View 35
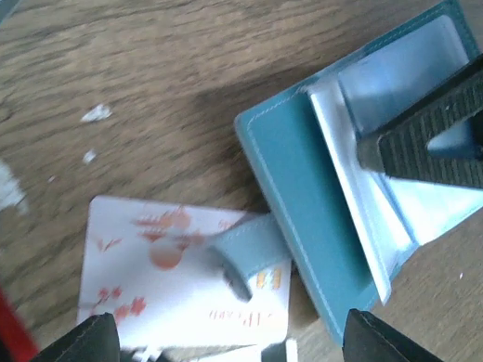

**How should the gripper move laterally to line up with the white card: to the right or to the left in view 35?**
Left.

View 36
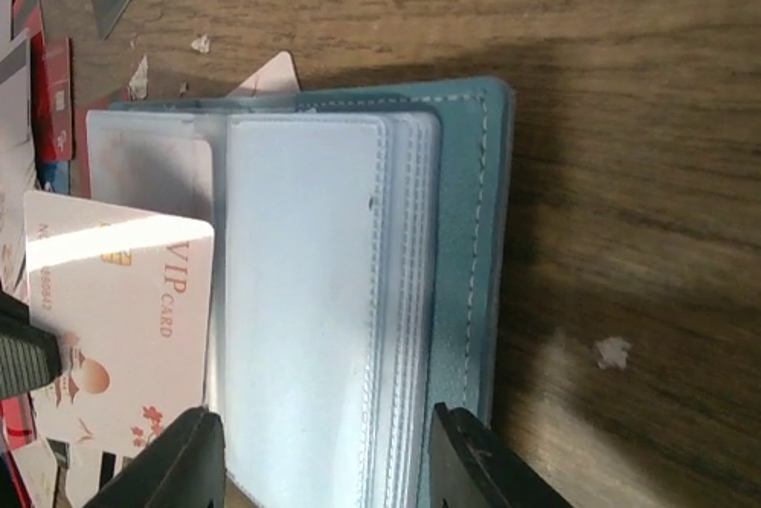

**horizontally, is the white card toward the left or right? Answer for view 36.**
Left.

